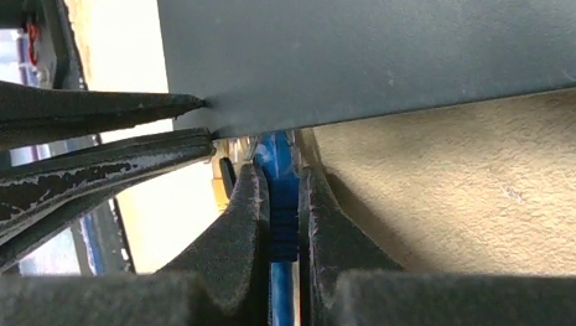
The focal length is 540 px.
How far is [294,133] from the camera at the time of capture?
14.7 centimetres

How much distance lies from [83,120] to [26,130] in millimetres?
13

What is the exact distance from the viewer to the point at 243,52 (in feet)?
0.426

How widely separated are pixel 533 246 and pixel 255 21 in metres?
0.075

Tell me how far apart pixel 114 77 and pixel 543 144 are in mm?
263

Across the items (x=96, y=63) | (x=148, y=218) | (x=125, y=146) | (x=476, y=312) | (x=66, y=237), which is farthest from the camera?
(x=66, y=237)

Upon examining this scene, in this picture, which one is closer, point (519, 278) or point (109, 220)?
point (519, 278)

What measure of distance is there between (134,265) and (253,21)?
23.7cm

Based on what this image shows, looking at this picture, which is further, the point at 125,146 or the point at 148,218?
the point at 148,218

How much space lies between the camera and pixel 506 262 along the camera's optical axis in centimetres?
10.6

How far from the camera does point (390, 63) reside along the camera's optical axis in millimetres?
90

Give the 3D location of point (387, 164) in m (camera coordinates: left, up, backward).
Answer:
(-0.024, 0.000, -0.130)

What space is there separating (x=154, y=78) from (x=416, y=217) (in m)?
0.170

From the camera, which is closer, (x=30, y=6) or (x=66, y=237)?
(x=30, y=6)

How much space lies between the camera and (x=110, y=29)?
0.994 feet

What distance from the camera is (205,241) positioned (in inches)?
3.68

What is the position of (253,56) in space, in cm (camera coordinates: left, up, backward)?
(0.8, 2.5, -12.6)

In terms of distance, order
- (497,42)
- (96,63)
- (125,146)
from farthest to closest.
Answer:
1. (96,63)
2. (125,146)
3. (497,42)

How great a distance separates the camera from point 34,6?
408mm

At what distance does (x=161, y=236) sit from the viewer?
0.274 m

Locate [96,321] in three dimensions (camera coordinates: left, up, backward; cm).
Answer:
(1.2, -1.0, -3.4)

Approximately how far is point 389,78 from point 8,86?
0.273 ft

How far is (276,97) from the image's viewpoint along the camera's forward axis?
121 mm
